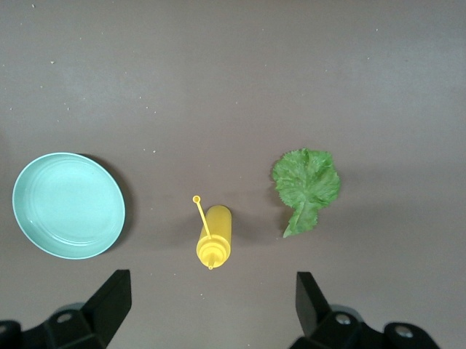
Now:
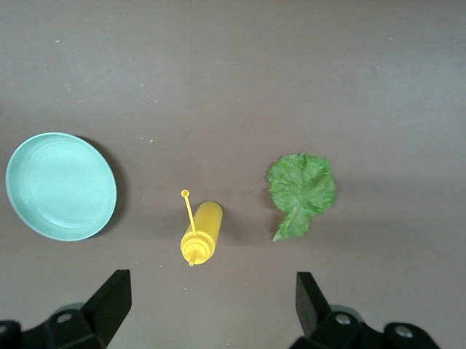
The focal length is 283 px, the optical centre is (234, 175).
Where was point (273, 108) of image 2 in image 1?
[271, 108]
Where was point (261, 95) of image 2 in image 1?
[258, 96]
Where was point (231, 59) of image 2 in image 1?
[226, 64]
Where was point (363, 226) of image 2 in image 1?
[370, 214]
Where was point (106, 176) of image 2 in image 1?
[112, 191]
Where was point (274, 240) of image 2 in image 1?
[285, 236]
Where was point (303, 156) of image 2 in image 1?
[305, 151]
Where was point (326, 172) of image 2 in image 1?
[329, 165]
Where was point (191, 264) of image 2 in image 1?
[210, 267]
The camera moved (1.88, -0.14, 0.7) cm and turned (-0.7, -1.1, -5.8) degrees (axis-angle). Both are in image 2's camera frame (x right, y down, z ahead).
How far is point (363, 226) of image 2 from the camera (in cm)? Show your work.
Same point in image 1: (370, 214)
Lens distortion: small
Corrected for the turn = (370, 214) rotated by (0.7, 1.1, 5.8) degrees = (372, 225)
Disparity in x = 372 - 363 = 9 px, too small to triangulate
Estimated depth ~ 51.2 cm
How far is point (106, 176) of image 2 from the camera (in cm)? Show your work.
Same point in image 1: (112, 191)
Lens distortion: small
Corrected for the turn = (112, 191) rotated by (0.7, 1.1, 5.8) degrees = (118, 175)
Disparity in x = 118 - 106 = 12 px
Pixels from centre = 118 - 234 = -116 px
Depth = (focal length * move right - pixels from centre * move ahead) / disparity = (283 * 1.88 - (-116) * 0.7) / 12 = (532.04 - (-81.2)) / 12 = 613.24 / 12 = 51.1 cm
